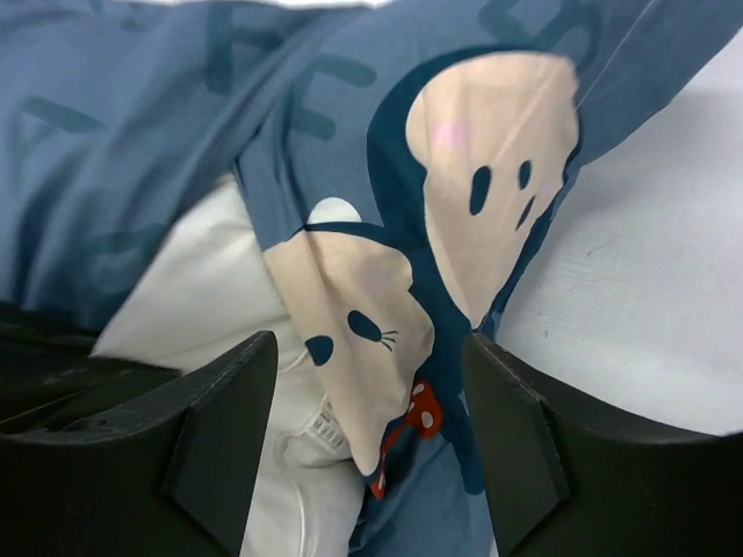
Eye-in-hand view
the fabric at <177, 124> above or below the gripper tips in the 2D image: above
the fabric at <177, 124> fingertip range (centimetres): 11.9
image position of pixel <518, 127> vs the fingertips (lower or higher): higher
